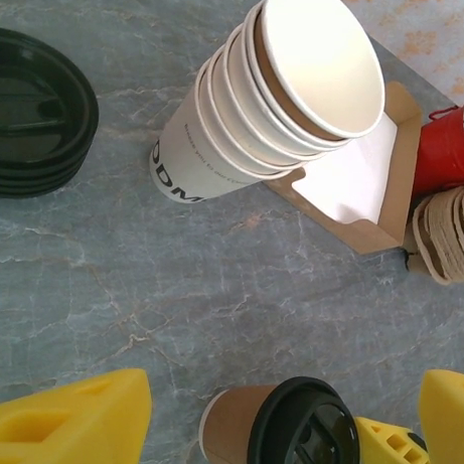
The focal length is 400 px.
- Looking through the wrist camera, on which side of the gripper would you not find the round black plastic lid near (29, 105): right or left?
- right
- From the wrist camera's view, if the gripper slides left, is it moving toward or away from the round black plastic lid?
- toward
